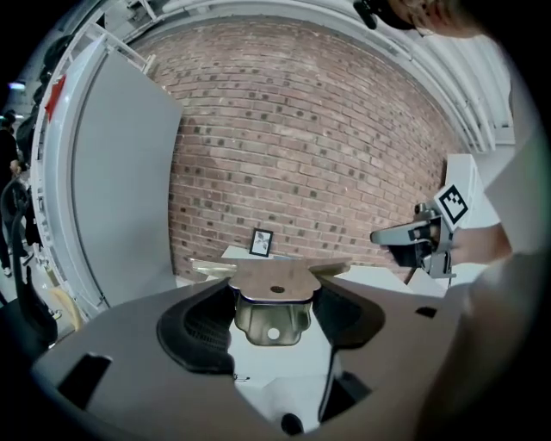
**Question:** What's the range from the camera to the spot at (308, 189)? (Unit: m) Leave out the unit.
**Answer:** 0.698

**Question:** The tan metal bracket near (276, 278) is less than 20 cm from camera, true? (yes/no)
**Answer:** Yes.

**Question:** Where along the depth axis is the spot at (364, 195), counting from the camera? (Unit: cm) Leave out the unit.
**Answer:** 71.6

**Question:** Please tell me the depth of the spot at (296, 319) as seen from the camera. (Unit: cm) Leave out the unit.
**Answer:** 6.6

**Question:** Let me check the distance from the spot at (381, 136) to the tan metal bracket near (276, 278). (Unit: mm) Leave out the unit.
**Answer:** 1043

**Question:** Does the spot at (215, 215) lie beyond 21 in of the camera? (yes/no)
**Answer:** Yes.

